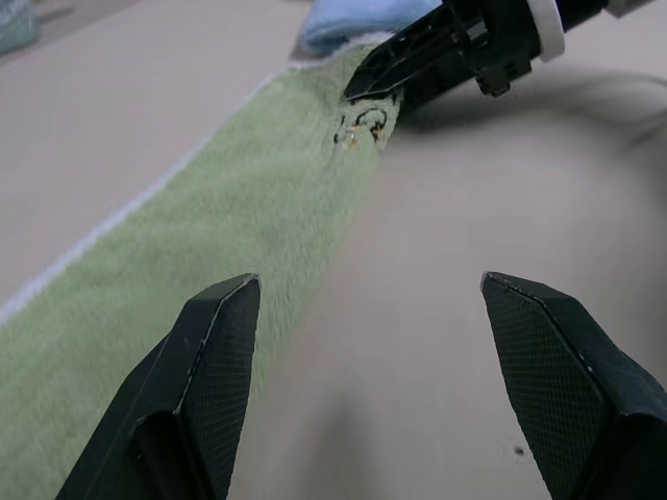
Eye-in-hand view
more remote of the point at x=149, y=201 and the point at x=292, y=326 = The point at x=149, y=201.
less depth (the point at x=446, y=47 vs the point at x=318, y=79) = The point at x=446, y=47.
distance the point at x=302, y=436 to the point at x=292, y=326 = 41 mm.
the point at x=370, y=88 or the point at x=302, y=436 farther away = The point at x=370, y=88.
lens-to-point at x=221, y=220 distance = 196 mm.
distance between the point at x=446, y=47 and the point at x=318, y=79 = 97 mm.
distance between the point at x=221, y=220 and the point at x=370, y=88 = 119 mm.
